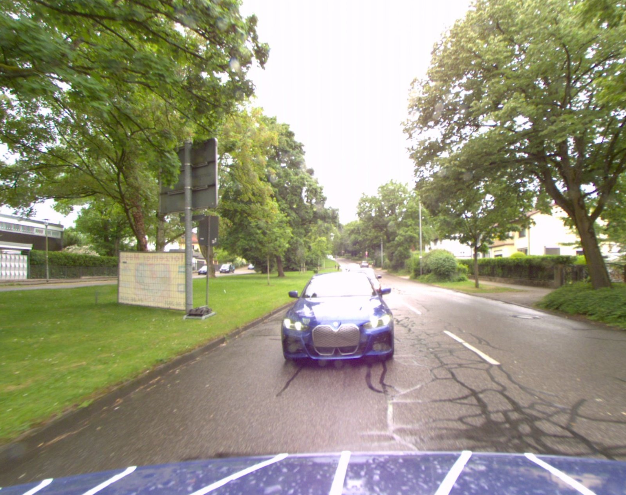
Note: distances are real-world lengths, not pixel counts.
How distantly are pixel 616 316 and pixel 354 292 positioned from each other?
7212 mm

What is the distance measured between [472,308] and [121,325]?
11420 mm

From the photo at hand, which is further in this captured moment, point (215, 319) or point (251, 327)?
point (215, 319)

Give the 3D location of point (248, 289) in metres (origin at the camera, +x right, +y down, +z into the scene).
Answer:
(-3.71, 2.57, 21.87)

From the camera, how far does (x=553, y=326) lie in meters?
8.98

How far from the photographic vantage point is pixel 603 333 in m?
8.75

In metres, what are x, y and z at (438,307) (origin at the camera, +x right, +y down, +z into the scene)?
(4.93, 2.31, 13.34)

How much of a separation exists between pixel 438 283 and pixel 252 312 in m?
18.8

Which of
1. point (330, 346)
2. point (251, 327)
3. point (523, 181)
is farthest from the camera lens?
point (523, 181)

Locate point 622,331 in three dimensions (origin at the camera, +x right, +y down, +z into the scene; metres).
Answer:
(7.64, 2.05, 7.96)

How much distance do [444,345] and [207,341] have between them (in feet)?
16.6

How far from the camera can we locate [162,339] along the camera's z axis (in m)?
8.00

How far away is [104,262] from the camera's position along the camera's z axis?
42367 mm

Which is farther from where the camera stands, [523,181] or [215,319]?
[523,181]

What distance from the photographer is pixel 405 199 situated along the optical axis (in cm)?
4943

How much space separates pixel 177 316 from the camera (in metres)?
11.1

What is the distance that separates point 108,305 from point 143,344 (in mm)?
6648

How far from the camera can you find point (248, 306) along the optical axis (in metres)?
13.8

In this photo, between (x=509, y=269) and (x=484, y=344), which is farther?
(x=509, y=269)

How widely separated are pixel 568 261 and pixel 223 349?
1914 centimetres

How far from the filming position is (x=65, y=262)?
36.5 meters

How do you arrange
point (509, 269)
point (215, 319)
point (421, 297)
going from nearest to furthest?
point (215, 319) → point (421, 297) → point (509, 269)

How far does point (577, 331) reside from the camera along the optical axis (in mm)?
8078
